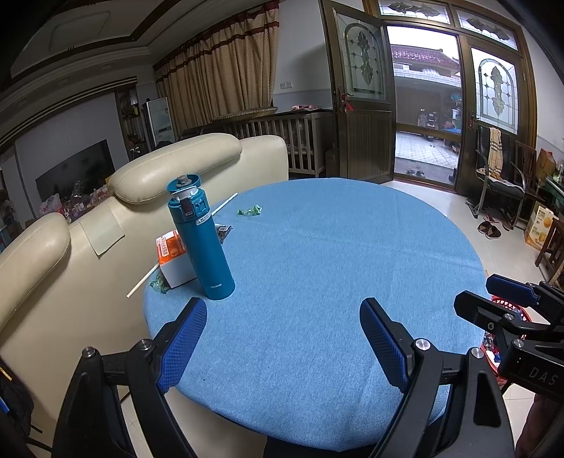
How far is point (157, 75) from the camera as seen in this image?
3.021 m

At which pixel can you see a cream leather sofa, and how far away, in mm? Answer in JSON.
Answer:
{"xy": [106, 211], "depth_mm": 477}

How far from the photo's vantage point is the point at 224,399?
24.1cm

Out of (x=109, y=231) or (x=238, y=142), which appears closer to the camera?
(x=109, y=231)

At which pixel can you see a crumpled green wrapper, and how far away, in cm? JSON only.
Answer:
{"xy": [249, 210], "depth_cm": 69.1}

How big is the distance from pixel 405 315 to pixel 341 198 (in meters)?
0.482

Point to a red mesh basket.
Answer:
(494, 359)

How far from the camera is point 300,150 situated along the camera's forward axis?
2211 millimetres

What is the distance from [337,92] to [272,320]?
1956mm

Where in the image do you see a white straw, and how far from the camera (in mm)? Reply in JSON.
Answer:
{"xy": [224, 204], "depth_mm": 776}

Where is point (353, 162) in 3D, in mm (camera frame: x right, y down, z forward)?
(735, -807, 2030)

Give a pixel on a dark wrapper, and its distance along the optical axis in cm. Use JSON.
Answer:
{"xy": [224, 233], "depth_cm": 59.0}

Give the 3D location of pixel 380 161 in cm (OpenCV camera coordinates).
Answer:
(115.5, -93.3, 222.0)

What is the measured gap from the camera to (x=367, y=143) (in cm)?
198.6

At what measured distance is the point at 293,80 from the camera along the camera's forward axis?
231.2 cm

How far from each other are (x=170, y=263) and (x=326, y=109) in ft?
8.289

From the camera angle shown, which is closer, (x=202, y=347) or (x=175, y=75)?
(x=202, y=347)

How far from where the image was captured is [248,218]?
66.3cm

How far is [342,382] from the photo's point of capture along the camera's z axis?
9.83 inches

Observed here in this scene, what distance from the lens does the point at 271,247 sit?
0.527 meters

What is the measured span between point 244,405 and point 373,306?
0.832 ft

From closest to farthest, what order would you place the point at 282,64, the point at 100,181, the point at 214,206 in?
1. the point at 214,206
2. the point at 282,64
3. the point at 100,181

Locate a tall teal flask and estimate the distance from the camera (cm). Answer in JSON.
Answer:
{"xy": [201, 243], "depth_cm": 33.3}
